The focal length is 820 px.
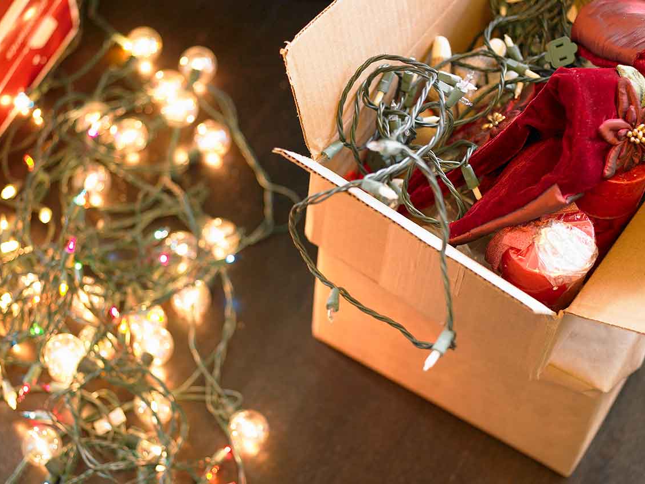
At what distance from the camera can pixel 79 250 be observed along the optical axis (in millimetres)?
1152

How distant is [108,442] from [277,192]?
455 millimetres

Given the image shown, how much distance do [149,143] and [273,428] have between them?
1.67 ft

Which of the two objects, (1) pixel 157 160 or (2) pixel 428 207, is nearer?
(2) pixel 428 207

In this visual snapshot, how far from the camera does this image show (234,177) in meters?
1.28

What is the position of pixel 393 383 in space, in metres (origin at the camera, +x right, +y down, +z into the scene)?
(0.10, 0.19, 1.13)

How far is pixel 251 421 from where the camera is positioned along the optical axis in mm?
1037

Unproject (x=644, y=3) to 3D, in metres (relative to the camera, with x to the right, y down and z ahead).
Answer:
(0.38, -0.28, 0.98)

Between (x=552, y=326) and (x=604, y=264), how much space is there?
0.33 ft

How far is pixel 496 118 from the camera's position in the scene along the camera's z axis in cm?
97

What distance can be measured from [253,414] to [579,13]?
2.11ft

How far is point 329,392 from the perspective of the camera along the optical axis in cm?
112

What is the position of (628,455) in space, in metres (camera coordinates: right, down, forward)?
(0.40, 0.28, 1.08)

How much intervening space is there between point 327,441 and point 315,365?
110 millimetres

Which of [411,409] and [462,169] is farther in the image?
[411,409]

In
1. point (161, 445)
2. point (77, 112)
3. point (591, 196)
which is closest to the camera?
point (591, 196)

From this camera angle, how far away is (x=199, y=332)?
1.14m

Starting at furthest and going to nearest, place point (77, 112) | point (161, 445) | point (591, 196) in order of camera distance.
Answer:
point (77, 112) → point (161, 445) → point (591, 196)

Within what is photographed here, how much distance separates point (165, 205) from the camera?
4.02 ft

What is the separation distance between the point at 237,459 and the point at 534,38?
0.68 meters

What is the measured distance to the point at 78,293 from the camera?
1.10 meters

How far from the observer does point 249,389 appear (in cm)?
111
